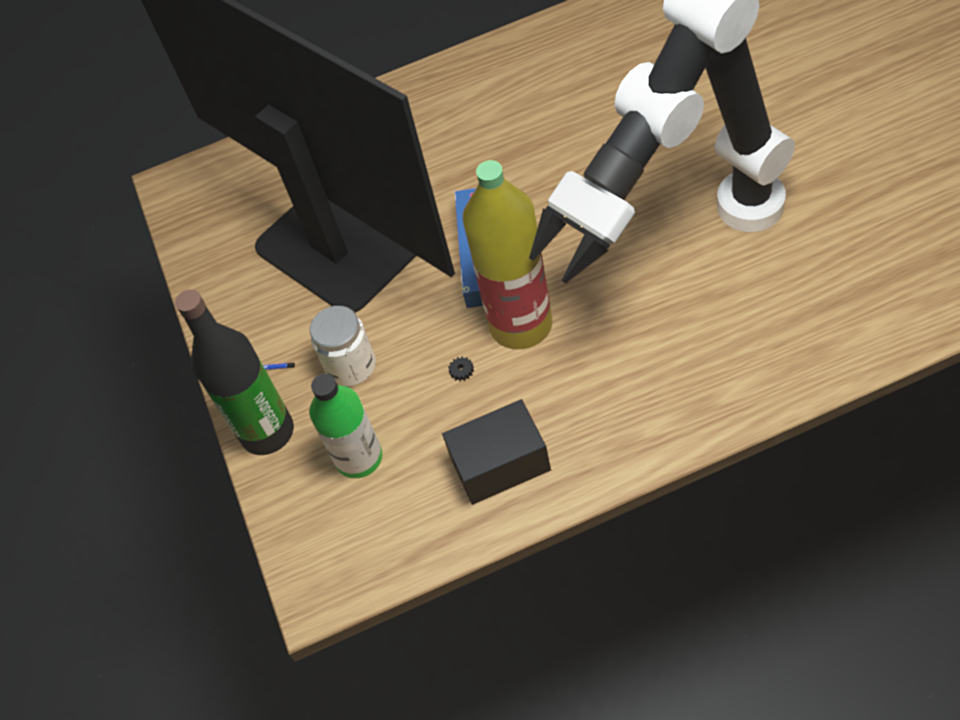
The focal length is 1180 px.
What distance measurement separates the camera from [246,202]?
181.5 cm

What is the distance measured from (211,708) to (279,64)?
1269mm

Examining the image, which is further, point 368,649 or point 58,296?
point 58,296

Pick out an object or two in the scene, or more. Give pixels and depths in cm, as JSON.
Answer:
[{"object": "bottle", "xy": [235, 379], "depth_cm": 141.5}, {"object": "gear", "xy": [462, 372], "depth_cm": 157.5}]

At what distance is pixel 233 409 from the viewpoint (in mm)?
1463

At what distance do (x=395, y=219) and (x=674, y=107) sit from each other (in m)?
0.385

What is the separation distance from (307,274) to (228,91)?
0.919 ft

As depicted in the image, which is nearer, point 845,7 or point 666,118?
point 666,118

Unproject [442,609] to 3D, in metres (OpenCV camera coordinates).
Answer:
(-0.070, 0.465, 2.200)

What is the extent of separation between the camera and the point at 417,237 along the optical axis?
59.05 inches

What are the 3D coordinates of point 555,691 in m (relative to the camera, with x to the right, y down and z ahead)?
(0.133, 0.586, 2.086)

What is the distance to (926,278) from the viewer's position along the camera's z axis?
1.562 meters

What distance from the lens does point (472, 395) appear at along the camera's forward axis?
1.566 metres

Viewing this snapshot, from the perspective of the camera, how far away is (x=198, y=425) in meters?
2.504

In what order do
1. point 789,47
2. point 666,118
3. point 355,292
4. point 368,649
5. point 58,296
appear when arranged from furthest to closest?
1. point 58,296
2. point 368,649
3. point 789,47
4. point 355,292
5. point 666,118

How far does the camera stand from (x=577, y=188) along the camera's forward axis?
1407 mm

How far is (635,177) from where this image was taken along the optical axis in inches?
54.23

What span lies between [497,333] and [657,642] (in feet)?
2.653
